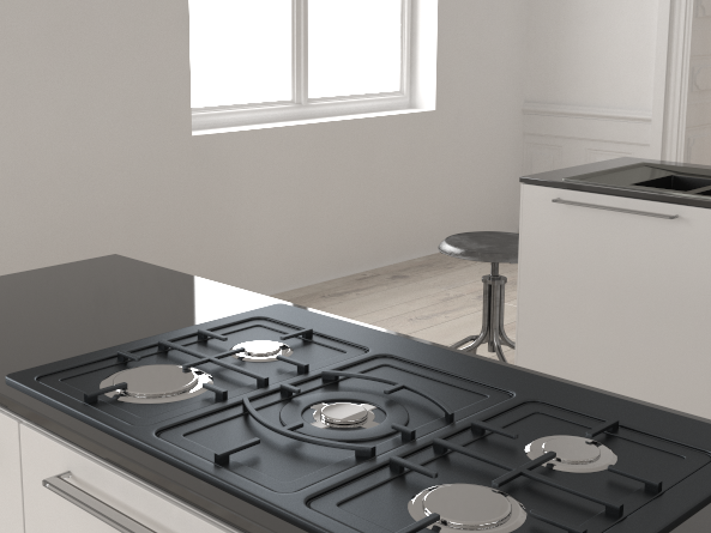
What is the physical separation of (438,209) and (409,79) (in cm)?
76

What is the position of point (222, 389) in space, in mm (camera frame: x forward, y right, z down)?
(1370, -172, 159)

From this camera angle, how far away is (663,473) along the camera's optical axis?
1.17m

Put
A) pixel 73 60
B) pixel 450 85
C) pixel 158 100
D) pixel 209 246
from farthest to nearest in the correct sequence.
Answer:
pixel 450 85
pixel 209 246
pixel 158 100
pixel 73 60

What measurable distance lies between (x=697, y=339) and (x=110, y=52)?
2.63 meters

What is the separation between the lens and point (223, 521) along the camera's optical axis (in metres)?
1.09

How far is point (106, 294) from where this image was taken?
1866mm

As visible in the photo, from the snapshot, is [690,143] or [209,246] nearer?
[209,246]

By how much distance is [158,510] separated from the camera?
1.15 meters

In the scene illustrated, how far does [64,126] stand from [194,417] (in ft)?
10.4

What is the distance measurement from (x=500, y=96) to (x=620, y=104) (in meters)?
0.70

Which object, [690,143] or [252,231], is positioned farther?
[690,143]

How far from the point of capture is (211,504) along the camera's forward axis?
110 centimetres

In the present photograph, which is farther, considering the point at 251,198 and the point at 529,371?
the point at 251,198

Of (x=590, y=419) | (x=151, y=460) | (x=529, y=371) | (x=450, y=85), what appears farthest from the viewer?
(x=450, y=85)

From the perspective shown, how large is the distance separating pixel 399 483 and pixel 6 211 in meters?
3.32

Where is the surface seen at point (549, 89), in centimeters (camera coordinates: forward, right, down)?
(647, 118, -108)

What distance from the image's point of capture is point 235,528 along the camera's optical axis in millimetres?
1083

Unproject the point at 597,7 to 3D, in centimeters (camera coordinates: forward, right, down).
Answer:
(616, 141, -151)

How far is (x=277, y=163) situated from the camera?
16.9 ft

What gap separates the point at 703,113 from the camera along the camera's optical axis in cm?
615

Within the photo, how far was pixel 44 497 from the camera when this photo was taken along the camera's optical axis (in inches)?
52.1

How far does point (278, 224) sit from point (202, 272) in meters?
0.51
